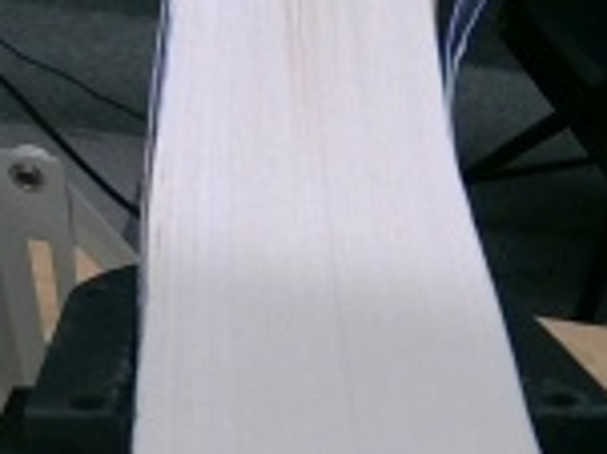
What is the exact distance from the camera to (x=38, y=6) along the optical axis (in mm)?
1682

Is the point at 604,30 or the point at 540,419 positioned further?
the point at 604,30

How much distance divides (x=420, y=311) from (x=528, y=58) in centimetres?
99.1

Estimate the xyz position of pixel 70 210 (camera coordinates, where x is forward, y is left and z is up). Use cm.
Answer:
(22.6, 6.2, 0.4)

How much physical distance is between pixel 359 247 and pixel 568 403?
24 mm

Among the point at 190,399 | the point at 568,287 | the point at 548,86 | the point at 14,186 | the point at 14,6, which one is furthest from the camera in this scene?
the point at 14,6

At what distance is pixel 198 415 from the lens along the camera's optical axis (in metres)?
0.074

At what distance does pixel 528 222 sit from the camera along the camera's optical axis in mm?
1406

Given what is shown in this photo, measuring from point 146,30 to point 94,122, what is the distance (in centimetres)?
29.8

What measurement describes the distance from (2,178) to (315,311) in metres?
0.156

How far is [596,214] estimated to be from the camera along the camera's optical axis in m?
1.439

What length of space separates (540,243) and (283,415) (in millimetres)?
1350

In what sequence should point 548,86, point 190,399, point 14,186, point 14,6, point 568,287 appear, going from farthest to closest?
point 14,6 > point 568,287 > point 548,86 > point 14,186 > point 190,399

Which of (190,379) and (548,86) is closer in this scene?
(190,379)

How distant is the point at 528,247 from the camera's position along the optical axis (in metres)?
1.368

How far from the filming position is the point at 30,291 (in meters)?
0.233

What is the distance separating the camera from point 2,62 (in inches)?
60.63

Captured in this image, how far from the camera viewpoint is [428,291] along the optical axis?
0.085 m

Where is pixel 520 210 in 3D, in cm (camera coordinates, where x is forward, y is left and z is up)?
(142.3, -33.6, 2.3)

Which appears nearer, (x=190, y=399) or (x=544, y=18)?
(x=190, y=399)

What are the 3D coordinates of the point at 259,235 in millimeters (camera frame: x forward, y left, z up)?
(87, 5, -1)

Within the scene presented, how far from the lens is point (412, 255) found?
88 mm
